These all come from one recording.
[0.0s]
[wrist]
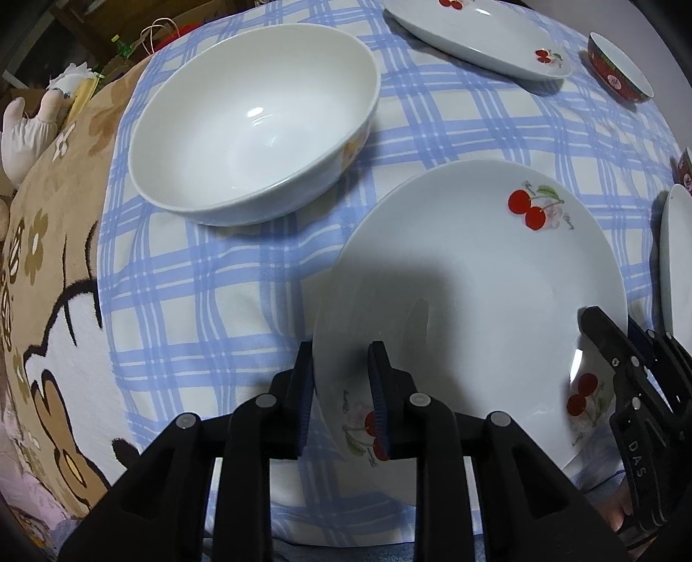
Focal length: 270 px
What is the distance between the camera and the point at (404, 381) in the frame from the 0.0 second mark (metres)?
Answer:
0.090
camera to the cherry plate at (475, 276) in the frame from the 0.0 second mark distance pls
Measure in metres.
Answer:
0.130
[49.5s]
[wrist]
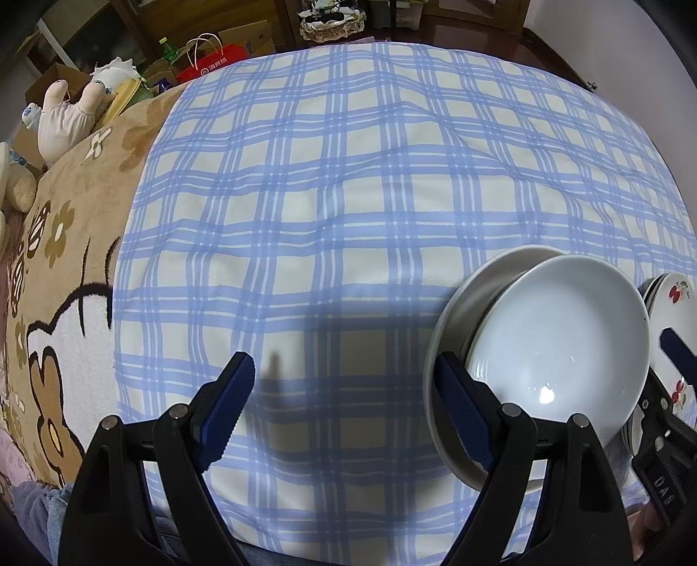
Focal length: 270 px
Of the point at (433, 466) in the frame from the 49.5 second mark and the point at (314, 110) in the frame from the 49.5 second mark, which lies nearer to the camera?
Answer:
point at (433, 466) in the frame from the 49.5 second mark
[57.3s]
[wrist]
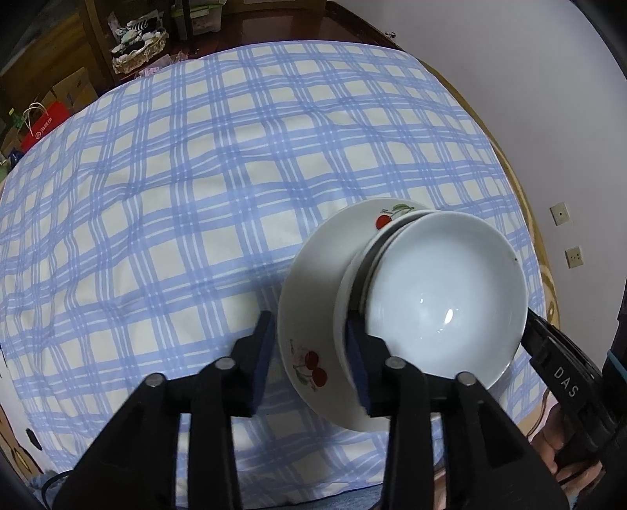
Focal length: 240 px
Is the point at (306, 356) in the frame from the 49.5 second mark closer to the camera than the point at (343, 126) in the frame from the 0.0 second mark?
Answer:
No
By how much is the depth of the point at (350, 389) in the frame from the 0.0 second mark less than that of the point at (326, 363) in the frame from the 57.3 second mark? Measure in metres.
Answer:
0.041
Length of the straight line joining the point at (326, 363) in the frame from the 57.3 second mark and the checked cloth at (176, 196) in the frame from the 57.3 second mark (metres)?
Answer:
0.178
